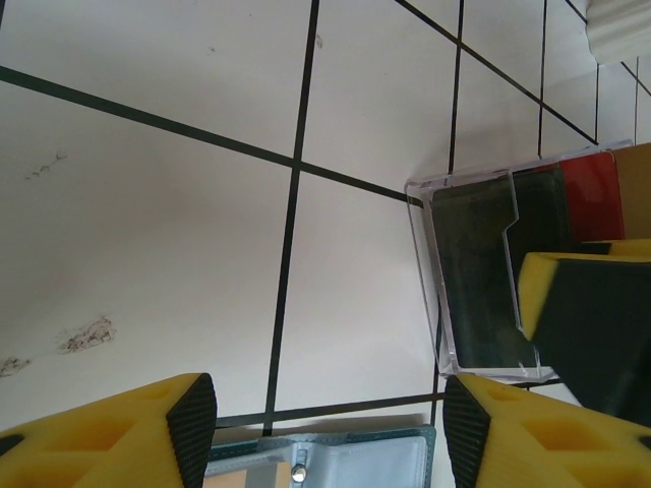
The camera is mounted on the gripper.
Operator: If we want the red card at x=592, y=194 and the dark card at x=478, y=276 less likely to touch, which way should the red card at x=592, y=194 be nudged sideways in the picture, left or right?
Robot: right
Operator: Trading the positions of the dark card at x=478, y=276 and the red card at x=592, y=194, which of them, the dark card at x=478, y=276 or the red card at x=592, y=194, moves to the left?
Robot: the red card
